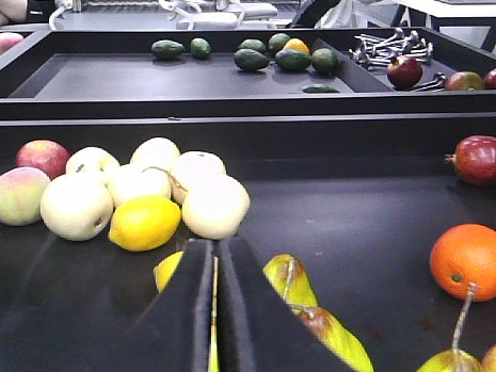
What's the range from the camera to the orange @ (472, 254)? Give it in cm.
52.4
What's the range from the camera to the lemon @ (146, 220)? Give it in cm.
61.7
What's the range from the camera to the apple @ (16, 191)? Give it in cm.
67.4
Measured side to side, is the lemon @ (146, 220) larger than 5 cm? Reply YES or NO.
YES.
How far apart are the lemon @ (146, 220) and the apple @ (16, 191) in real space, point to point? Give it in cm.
18.4
